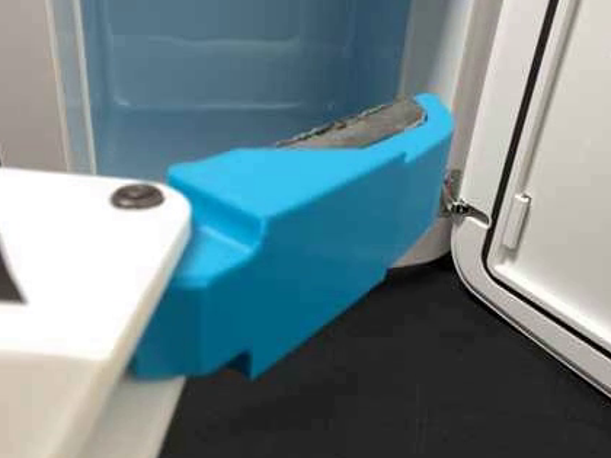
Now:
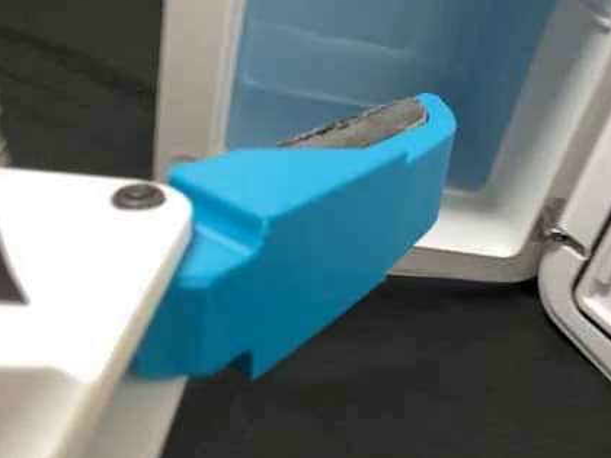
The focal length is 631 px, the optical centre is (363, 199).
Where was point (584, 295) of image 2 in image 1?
[495, 263]
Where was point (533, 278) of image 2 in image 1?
[447, 254]
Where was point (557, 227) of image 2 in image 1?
[458, 199]
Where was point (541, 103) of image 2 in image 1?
[421, 76]
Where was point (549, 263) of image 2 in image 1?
[458, 237]
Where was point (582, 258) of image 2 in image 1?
[486, 226]
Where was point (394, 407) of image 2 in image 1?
[317, 421]
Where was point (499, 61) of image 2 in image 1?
[377, 39]
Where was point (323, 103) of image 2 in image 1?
[209, 112]
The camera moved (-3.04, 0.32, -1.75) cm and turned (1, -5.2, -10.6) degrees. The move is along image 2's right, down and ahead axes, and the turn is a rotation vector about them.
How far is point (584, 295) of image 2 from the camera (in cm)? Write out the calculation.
Match in image 1: (495, 263)
Lens distortion: small
Corrected for the turn = (495, 263) rotated by (-1, 5.2, 10.6) degrees = (541, 305)
Parallax in x = 541 − 584 = -43 px
Pixels from centre = 541 − 363 = 178 px
Depth = (focal length × move right − pixels from centre × move ahead) ÷ parallax = (631 × (-3.04) − 178 × (-1.75)) ÷ (-43) = (-1918.24 − (-311.5)) ÷ (-43) = -1606.74 ÷ (-43) = 37.4 cm
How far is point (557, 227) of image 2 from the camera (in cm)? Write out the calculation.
Match in image 1: (458, 199)
Lens distortion: small
Corrected for the turn = (458, 199) rotated by (-1, 5.2, 10.6) degrees = (515, 233)
Parallax in x = 515 − 557 = -42 px
Pixels from centre = 515 − 363 = 152 px
Depth = (focal length × move right − pixels from centre × move ahead) ÷ parallax = (631 × (-3.04) − 152 × (-1.75)) ÷ (-42) = (-1918.24 − (-266)) ÷ (-42) = -1652.24 ÷ (-42) = 39.3 cm
